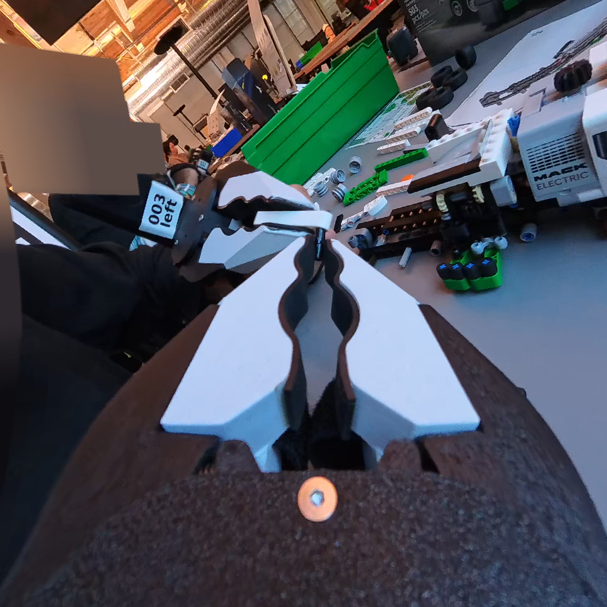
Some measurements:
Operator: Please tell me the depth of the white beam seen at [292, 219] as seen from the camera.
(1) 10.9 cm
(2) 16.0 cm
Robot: 2
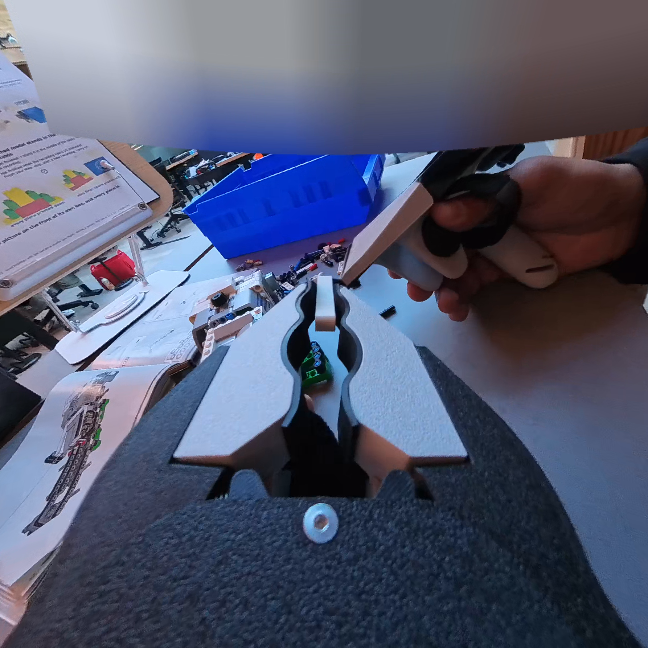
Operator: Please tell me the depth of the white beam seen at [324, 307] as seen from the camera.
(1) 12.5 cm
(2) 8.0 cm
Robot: 1
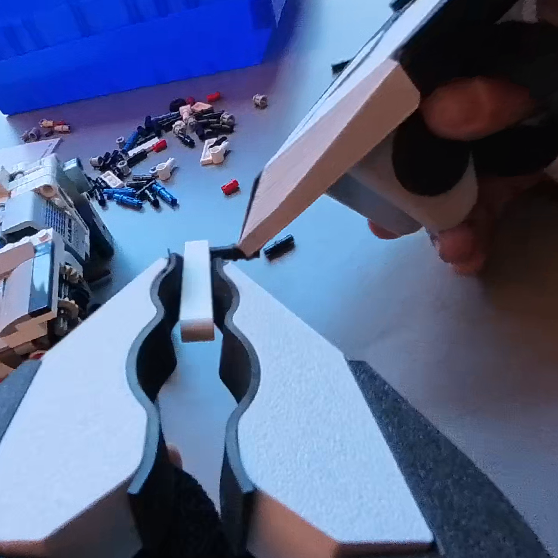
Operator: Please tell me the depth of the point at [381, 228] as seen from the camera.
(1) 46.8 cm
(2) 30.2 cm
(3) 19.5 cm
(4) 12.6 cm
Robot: 3
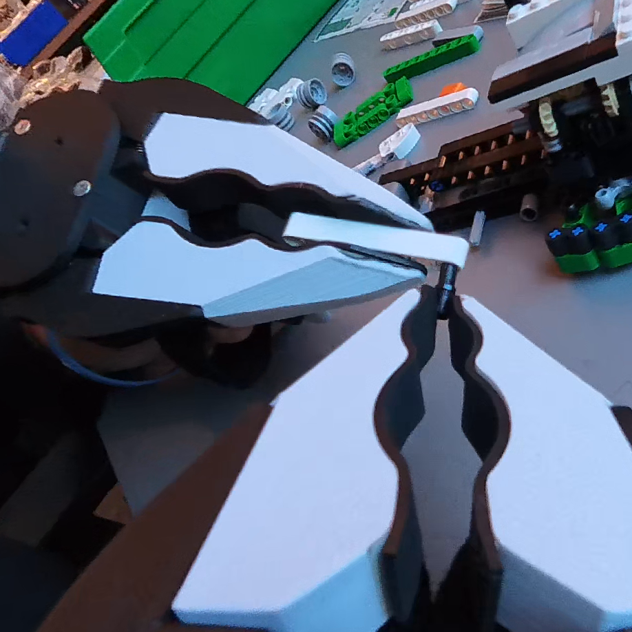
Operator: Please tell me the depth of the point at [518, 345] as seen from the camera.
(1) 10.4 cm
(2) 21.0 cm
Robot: 1
